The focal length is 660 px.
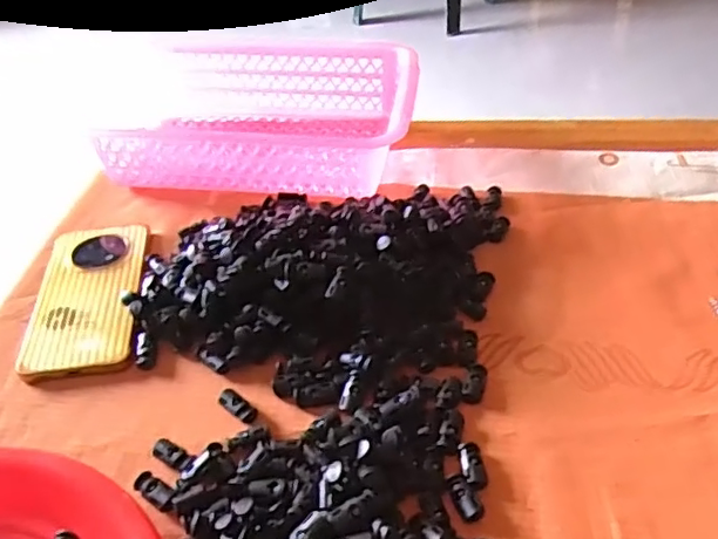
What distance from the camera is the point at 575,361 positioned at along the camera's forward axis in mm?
457

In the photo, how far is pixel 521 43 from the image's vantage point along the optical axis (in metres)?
2.261

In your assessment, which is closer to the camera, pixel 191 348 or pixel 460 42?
pixel 191 348

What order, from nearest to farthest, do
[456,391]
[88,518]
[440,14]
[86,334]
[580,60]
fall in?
1. [88,518]
2. [456,391]
3. [86,334]
4. [440,14]
5. [580,60]

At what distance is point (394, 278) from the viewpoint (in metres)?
0.463

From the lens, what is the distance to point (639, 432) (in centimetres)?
41.2

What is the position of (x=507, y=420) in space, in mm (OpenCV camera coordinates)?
(94, 96, 419)

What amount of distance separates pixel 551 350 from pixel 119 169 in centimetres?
41.5

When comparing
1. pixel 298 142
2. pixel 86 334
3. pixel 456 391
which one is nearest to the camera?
pixel 456 391

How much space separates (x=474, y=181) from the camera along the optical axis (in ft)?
2.034

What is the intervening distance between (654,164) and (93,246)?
0.512 m

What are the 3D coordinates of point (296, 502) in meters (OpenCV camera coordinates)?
(-0.034, 0.126, 0.358)

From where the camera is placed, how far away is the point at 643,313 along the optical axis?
0.486m

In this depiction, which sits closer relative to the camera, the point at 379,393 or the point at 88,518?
the point at 88,518

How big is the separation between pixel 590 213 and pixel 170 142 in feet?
1.224

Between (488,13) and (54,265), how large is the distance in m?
2.159

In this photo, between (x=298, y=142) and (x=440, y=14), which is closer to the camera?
(x=298, y=142)

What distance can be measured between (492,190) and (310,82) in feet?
0.815

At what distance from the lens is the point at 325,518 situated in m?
0.341

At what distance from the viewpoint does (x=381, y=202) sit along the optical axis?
1.819 ft

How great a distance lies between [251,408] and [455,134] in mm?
390

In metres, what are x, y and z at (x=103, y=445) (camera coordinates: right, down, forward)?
(-0.159, 0.110, 0.411)

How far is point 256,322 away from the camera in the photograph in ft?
1.512
